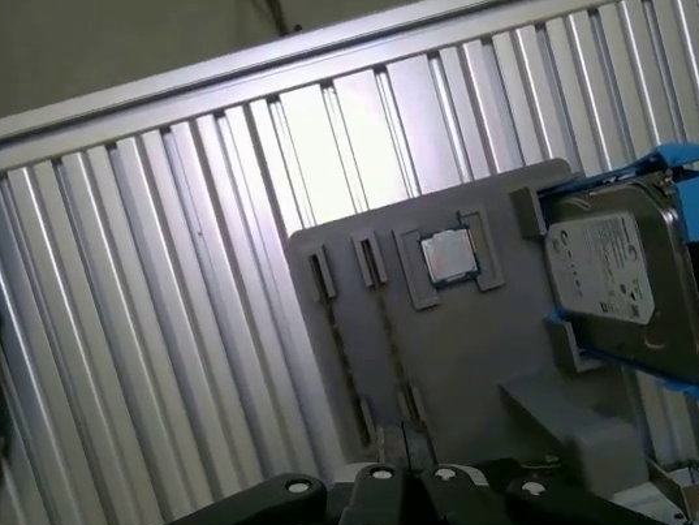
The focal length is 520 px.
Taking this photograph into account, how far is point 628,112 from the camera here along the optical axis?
365mm

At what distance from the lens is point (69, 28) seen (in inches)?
43.73

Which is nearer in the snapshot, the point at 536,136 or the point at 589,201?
the point at 589,201

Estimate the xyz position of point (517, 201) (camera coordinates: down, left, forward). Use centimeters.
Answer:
(-4.1, -11.4, 34.7)

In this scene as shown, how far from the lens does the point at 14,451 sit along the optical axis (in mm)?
372

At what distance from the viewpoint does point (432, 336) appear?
14.20 inches

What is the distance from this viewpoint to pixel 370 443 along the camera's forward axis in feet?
1.135

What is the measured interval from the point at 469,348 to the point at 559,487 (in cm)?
26.3

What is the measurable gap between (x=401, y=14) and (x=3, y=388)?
0.389m

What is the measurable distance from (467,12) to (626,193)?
0.198 metres

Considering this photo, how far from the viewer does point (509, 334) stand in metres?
0.360

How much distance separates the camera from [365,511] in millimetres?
92

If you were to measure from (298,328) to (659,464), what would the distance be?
288 millimetres

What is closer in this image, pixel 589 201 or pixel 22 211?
pixel 589 201

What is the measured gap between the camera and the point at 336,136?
36.9cm

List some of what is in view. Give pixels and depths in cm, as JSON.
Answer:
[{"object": "ram", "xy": [388, 338], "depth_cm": 36.0}, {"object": "grey holder", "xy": [469, 348], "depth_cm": 36.1}]

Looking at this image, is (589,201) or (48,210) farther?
(48,210)

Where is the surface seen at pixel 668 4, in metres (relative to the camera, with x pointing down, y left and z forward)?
(-0.185, -0.229, 0.364)
